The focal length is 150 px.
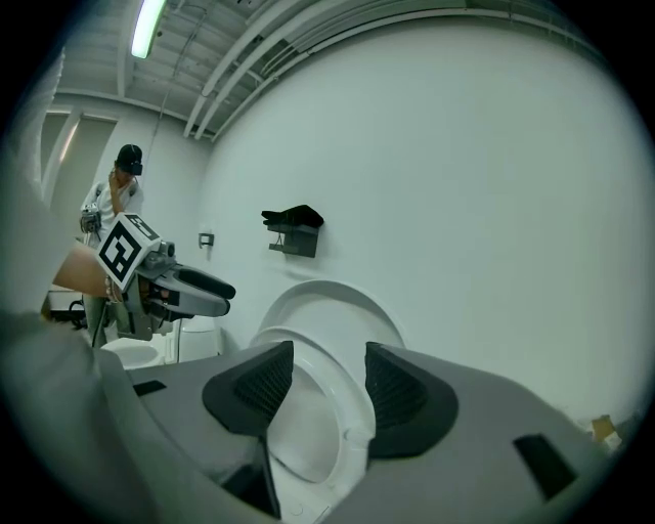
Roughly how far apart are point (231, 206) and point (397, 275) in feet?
3.761

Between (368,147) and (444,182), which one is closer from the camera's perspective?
(444,182)

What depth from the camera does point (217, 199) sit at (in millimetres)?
1197

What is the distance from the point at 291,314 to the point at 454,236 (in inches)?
16.92

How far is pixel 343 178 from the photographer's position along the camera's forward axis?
0.484 m

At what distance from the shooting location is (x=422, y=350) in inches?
12.82

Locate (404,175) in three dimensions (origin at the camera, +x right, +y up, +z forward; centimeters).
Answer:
(21.9, 25.4, 37.4)

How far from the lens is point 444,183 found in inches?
12.46

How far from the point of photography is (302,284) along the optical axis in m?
0.308

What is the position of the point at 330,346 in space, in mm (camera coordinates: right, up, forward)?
(5, -156, 278)

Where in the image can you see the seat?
(342,410)

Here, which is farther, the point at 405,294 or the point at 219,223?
the point at 219,223

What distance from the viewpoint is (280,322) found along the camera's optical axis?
13.78 inches

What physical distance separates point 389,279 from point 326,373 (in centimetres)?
26.7

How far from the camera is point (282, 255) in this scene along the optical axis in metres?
0.619

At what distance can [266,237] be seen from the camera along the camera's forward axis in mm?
693

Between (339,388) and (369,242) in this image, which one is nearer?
(339,388)

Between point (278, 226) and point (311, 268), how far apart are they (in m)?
0.185
